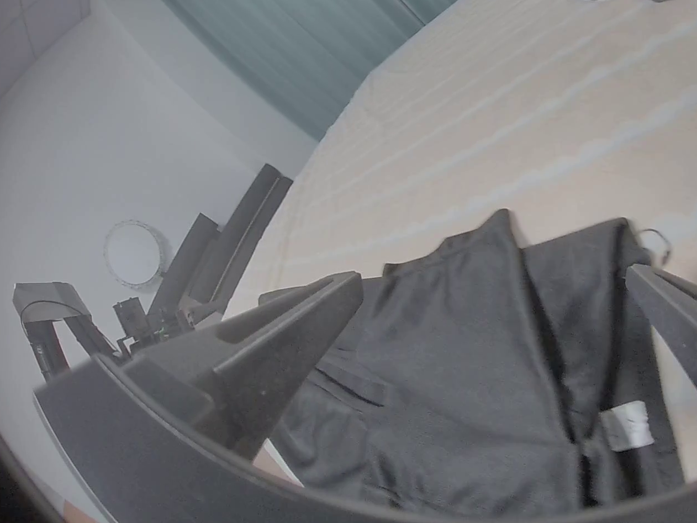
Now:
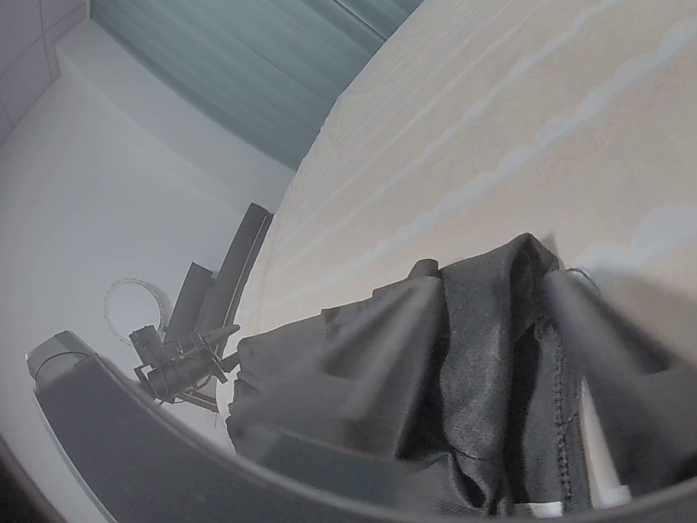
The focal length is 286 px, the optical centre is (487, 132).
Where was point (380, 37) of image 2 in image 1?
[418, 19]
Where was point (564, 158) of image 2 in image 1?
[638, 152]
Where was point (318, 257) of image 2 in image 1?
[366, 219]
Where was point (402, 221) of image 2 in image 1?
[477, 191]
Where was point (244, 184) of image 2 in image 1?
[262, 145]
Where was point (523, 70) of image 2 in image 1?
[598, 78]
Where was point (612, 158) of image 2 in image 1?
[677, 156]
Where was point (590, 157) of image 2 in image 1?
[659, 153]
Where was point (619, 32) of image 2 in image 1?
[684, 62]
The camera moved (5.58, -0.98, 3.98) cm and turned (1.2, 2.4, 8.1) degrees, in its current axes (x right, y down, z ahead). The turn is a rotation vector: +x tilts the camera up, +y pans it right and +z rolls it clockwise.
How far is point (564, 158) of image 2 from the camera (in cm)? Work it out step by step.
Same point in image 1: (638, 152)
Lens distortion: too large to triangulate
Depth by eye: about 14.1 cm
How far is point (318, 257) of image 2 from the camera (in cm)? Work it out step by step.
Same point in image 1: (366, 219)
Lens distortion: too large to triangulate
Depth by eye: about 32.3 cm
